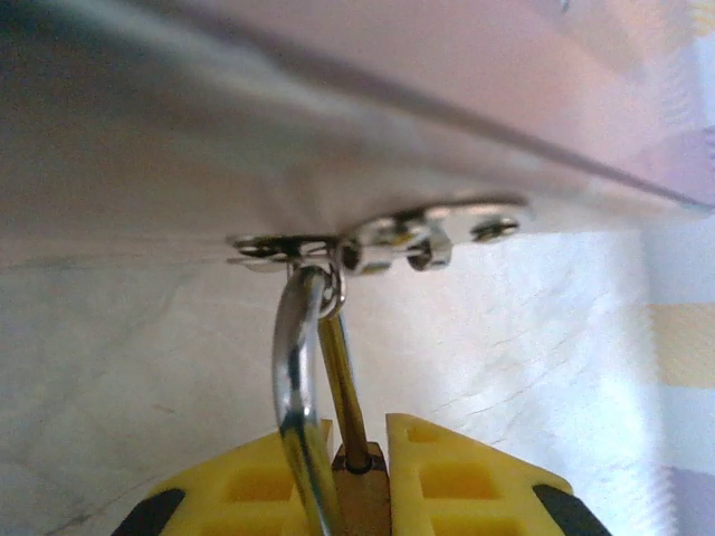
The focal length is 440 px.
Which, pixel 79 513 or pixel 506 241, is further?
pixel 506 241

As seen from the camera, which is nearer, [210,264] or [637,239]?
[210,264]

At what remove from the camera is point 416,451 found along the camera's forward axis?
72 millimetres

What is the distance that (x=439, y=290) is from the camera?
172 mm

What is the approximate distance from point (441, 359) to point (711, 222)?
0.428 metres

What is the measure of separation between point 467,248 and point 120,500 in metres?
0.151

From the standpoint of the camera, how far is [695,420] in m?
0.454

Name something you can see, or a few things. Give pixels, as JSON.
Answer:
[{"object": "padlock", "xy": [360, 500]}]

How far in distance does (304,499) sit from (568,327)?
0.823ft

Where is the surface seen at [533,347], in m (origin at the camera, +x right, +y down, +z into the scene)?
(0.095, 0.041, 0.229)

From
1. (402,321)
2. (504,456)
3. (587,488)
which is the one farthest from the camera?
(587,488)

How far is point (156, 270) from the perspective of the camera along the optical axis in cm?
9.5

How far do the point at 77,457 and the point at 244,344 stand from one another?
0.041 metres

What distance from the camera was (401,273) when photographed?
0.511ft

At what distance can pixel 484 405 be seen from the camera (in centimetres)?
18.8

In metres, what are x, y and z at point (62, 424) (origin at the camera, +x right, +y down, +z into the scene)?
(-0.054, 0.029, 0.081)

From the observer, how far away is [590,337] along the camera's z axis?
29.4 cm

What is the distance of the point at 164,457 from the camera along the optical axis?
93mm
